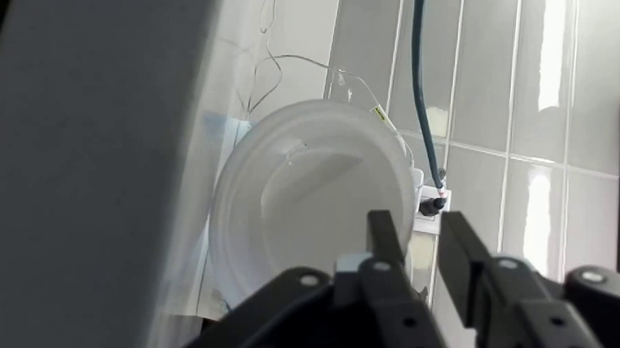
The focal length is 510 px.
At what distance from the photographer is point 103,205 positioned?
0.10 metres

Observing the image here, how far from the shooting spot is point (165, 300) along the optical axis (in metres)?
0.10

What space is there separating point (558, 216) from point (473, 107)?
0.22m

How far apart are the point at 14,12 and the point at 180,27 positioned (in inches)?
1.19

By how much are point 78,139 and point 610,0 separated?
99.2 cm

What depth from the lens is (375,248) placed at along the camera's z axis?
5.60 inches

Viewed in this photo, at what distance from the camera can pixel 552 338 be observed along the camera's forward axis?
90 millimetres

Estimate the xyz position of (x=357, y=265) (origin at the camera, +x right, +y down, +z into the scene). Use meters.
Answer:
(0.013, 0.025, 0.136)

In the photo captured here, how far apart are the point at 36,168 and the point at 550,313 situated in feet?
0.33

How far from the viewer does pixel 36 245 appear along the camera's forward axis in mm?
94

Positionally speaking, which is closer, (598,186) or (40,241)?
(40,241)

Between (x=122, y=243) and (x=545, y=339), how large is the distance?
8.0 centimetres

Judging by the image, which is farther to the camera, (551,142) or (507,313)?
(551,142)

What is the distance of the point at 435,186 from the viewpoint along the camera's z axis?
65.2 centimetres

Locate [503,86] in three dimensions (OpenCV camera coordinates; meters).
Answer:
(0.309, -0.140, 0.798)

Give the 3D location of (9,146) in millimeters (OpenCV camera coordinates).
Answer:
(-55, -5, 95)

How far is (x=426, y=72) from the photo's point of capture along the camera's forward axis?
77.6 cm

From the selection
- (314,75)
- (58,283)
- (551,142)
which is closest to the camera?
(58,283)

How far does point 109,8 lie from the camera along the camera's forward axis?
0.10 metres

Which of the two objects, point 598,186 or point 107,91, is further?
point 598,186

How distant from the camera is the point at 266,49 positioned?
2.317ft

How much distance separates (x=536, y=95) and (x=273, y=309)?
808 millimetres

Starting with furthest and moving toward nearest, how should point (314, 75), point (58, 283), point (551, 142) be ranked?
1. point (551, 142)
2. point (314, 75)
3. point (58, 283)
